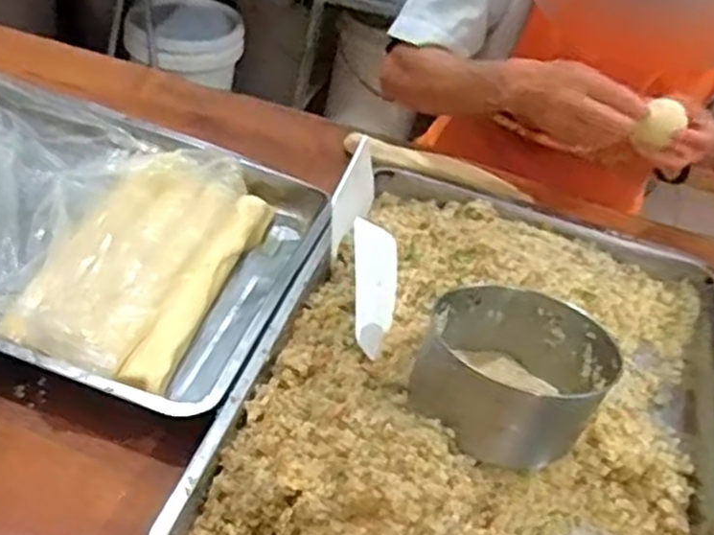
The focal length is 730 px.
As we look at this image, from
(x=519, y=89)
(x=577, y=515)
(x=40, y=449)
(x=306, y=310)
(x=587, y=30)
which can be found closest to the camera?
(x=40, y=449)

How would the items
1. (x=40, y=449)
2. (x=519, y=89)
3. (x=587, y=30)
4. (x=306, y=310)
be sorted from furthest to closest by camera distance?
1. (x=587, y=30)
2. (x=519, y=89)
3. (x=306, y=310)
4. (x=40, y=449)

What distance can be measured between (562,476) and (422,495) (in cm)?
14.8

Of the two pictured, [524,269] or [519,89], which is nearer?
[524,269]

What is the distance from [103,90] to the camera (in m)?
1.041

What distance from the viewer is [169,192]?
82.3 cm

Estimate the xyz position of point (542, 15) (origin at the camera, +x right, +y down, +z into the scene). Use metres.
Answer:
(0.201, -0.286, 1.013)

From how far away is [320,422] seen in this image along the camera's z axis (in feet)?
1.893

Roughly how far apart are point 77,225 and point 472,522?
1.557 ft

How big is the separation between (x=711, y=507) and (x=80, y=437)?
513 mm

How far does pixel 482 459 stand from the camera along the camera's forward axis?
0.585m

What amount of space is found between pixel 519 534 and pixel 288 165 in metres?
0.597

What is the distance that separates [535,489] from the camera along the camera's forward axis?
0.609 meters

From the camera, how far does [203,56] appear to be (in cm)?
194.7

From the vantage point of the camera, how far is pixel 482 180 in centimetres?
98.8

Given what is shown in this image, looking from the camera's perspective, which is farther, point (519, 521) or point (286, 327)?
point (286, 327)

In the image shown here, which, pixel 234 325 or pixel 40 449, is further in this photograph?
pixel 234 325

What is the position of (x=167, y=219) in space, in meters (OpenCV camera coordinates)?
(-0.207, -0.052, 0.786)

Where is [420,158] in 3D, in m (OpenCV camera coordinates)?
(0.067, -0.127, 0.990)

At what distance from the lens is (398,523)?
52.7 cm

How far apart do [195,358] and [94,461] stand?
149mm

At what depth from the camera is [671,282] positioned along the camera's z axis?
86.8 centimetres

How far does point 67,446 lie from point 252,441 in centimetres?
16.2
